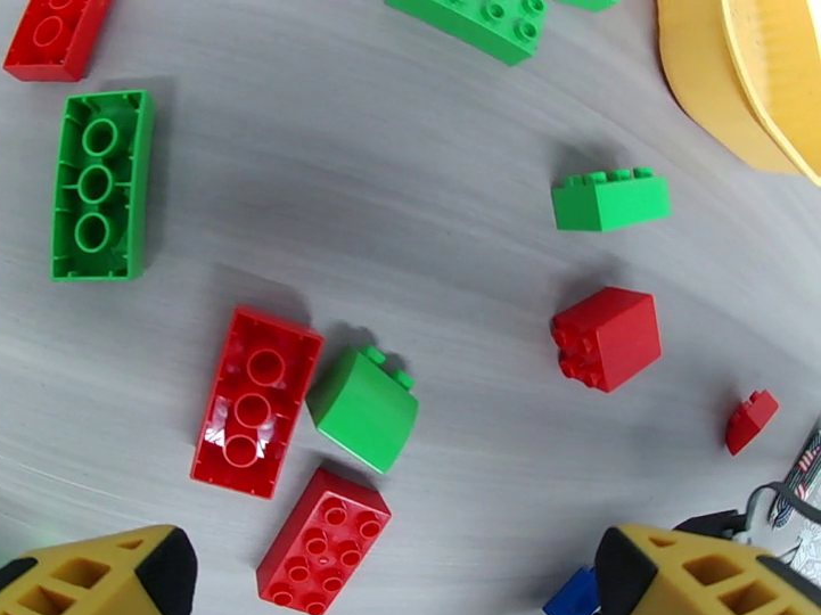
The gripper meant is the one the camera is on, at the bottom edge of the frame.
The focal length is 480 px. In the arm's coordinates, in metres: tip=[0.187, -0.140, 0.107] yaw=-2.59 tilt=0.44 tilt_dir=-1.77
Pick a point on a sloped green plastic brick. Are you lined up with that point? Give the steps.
Sloped green plastic brick: pixel (363, 408)
Spot straight below the gripper: (304, 418)
Error right in the image ≈ 0.016 m
Error up in the image ≈ 0.013 m
Image right, in the arm's axes = (cos(yaw), sin(yaw)) = (cos(-2.59), sin(-2.59)) = (-0.852, -0.524)
Image up, in the arm's axes = (-sin(yaw), cos(yaw)) = (0.524, -0.852)
Move = error right × image right + error up × image up = 0.016 × (-0.852, -0.524) + 0.013 × (0.524, -0.852) = (-0.007, -0.019) m
Target = tip + move = (0.187, -0.140) + (-0.007, -0.019) = (0.180, -0.159) m
Distance to move = √((-0.007)² + (-0.019)²) = 0.02025 m
Lined up (within 0.02 m)? 0.02025 ≥ 0.02, so no
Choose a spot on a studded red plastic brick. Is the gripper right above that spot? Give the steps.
Studded red plastic brick: pixel (323, 541)
Spot straight below the gripper: (304, 418)
Error right in the image ≈ 0.002 m
Error up in the image ≈ -0.045 m
Image right, in the arm's axes = (cos(yaw), sin(yaw)) = (cos(-2.59), sin(-2.59)) = (-0.852, -0.524)
Image up, in the arm's axes = (-sin(yaw), cos(yaw)) = (0.524, -0.852)
Move = error right × image right + error up × image up = 0.002 × (-0.852, -0.524) + (-0.045) × (0.524, -0.852) = (-0.025, 0.037) m
Target = tip + move = (0.187, -0.140) + (-0.025, 0.037) = (0.162, -0.103) m
Distance to move = √((-0.025)² + 0.037²) = 0.045 m
Lined up (within 0.02 m)? 0.045 ≥ 0.02, so no
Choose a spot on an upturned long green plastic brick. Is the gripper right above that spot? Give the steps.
Upturned long green plastic brick: pixel (100, 183)
Spot straight below the gripper: (304, 418)
Error right in the image ≈ -0.075 m
Error up in the image ≈ 0.092 m
Image right, in the arm's axes = (cos(yaw), sin(yaw)) = (cos(-2.59), sin(-2.59)) = (-0.852, -0.524)
Image up, in the arm's axes = (-sin(yaw), cos(yaw)) = (0.524, -0.852)
Move = error right × image right + error up × image up = -0.075 × (-0.852, -0.524) + 0.092 × (0.524, -0.852) = (0.112, -0.039) m
Target = tip + move = (0.187, -0.140) + (0.112, -0.039) = (0.299, -0.179) m
Distance to move = √(0.112² + (-0.039)²) = 0.119 m
Lined up (within 0.02 m)? 0.119 ≥ 0.02, so no
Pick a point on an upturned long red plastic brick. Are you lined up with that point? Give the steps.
Upturned long red plastic brick: pixel (255, 401)
Spot straight below the gripper: (304, 418)
Error right in the image ≈ -0.019 m
Error up in the image ≈ 0.014 m
Image right, in the arm's axes = (cos(yaw), sin(yaw)) = (cos(-2.59), sin(-2.59)) = (-0.852, -0.524)
Image up, in the arm's axes = (-sin(yaw), cos(yaw)) = (0.524, -0.852)
Move = error right × image right + error up × image up = -0.019 × (-0.852, -0.524) + 0.014 × (0.524, -0.852) = (0.024, -0.002) m
Target = tip + move = (0.187, -0.140) + (0.024, -0.002) = (0.211, -0.142) m
Distance to move = √(0.024² + (-0.002)²) = 0.024 m
Lined up (within 0.02 m)? 0.024 ≥ 0.02, so no
